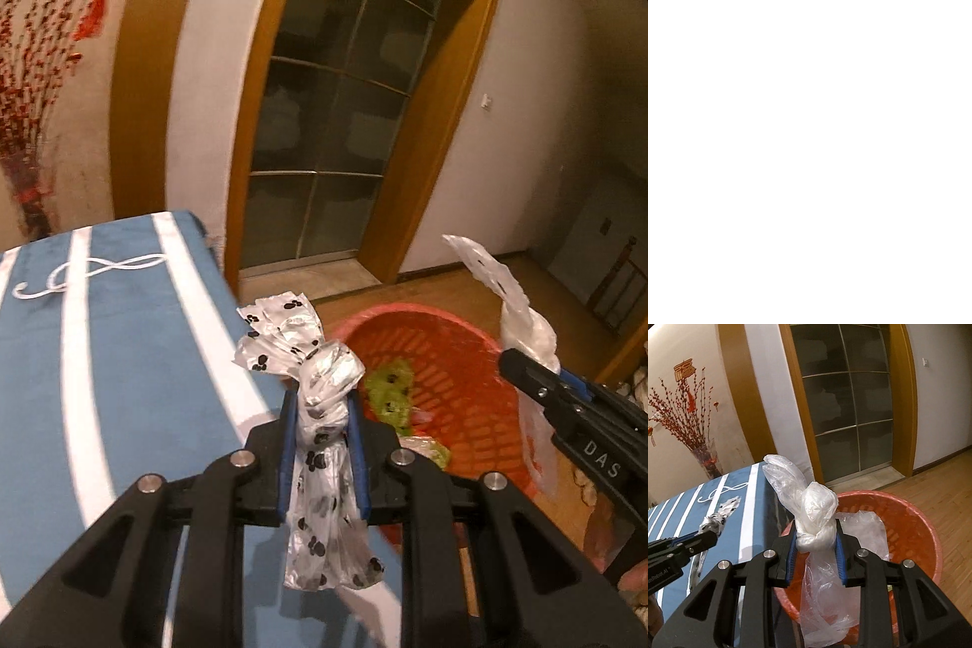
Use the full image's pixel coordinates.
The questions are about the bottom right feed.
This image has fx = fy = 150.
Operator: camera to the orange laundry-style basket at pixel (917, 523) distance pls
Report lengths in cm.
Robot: The orange laundry-style basket at pixel (917, 523) sits about 22.6 centimetres away.
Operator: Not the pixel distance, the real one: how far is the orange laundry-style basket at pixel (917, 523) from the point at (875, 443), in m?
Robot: I'd say 1.382 metres.
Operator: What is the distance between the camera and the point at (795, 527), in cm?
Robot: That's 10.7 centimetres.
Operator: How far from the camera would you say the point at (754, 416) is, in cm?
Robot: Depth: 79.2 centimetres.
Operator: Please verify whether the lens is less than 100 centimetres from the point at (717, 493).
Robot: yes
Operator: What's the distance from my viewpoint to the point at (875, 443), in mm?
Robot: It's about 1425 millimetres away.
